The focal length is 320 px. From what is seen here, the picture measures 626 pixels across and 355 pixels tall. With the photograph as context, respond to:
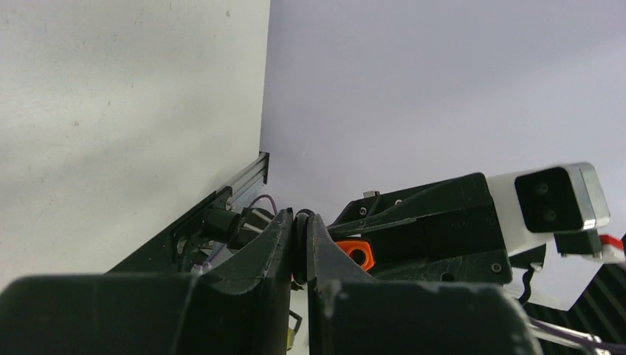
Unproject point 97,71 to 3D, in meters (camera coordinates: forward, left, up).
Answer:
(0.323, 0.218, 0.112)

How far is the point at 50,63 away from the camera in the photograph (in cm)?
27.6

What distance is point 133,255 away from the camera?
43.8cm

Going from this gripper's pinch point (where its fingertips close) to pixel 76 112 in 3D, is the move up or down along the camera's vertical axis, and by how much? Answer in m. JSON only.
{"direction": "up", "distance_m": 0.084}

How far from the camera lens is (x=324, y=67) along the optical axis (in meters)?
0.747

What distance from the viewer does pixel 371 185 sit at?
0.833 metres

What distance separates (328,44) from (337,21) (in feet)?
0.168

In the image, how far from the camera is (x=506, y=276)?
0.207m

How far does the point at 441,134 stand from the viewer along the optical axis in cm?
74.8

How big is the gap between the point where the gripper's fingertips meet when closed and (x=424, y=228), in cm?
12.1

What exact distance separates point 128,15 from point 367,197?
0.321m

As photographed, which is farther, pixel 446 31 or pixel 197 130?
pixel 446 31

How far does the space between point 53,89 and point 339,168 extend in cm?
63.4

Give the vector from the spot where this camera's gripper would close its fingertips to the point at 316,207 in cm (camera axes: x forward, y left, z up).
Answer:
(74.7, -2.0, -5.6)

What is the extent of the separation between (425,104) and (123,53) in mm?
605

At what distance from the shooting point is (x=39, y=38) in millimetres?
264

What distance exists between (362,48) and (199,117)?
403mm

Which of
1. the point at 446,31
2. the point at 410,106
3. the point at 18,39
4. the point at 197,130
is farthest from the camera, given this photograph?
the point at 410,106

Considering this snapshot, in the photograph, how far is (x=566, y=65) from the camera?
64.4 cm

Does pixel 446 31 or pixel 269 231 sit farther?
pixel 446 31

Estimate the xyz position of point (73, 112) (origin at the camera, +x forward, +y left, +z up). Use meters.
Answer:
(0.307, 0.231, 0.067)

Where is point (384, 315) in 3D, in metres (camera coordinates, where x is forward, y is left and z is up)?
(0.031, -0.007, -0.013)

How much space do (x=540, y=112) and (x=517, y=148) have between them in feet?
0.284

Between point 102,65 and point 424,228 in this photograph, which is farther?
point 102,65

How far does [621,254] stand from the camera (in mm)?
205

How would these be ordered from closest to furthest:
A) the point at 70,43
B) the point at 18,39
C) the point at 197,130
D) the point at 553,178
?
the point at 553,178
the point at 18,39
the point at 70,43
the point at 197,130

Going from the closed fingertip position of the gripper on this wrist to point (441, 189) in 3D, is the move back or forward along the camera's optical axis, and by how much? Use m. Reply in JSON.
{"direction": "forward", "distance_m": 0.071}
